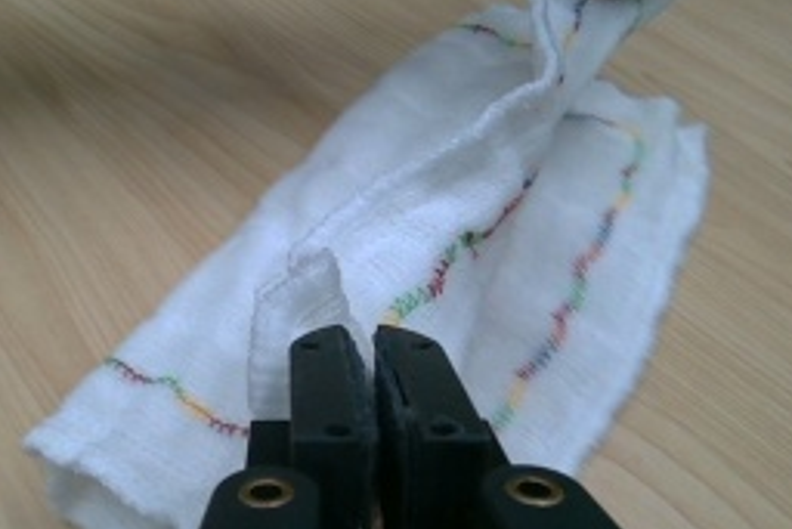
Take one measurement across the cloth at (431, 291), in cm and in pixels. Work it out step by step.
Real span ≈ 13.9 cm
Edges: (302, 165), (590, 446)
Span in the image = sqrt((590 - 302)^2 + (446 - 165)^2) = 402 px
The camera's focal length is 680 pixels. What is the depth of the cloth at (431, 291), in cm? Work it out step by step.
Distance from the camera = focal length * real span / span in the image = 680 * 13.9 / 402 = 23.5 cm
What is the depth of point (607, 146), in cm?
27.8
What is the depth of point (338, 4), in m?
0.337
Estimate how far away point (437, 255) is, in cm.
19.3
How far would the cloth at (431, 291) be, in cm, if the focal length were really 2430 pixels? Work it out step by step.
Distance from the camera = focal length * real span / span in the image = 2430 * 13.9 / 402 = 84.0 cm
